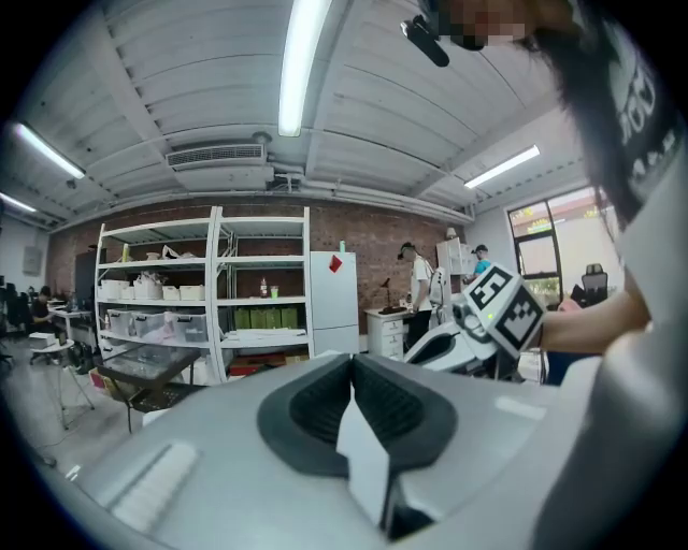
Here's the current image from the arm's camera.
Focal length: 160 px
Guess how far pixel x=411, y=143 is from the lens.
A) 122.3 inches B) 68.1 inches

B

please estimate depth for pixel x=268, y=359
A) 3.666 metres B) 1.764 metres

B

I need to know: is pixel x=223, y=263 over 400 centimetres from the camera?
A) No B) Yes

A

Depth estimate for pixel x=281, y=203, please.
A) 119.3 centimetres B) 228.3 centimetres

B

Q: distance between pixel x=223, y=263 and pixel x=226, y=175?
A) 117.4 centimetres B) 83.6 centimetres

A

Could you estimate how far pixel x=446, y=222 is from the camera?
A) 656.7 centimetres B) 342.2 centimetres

B

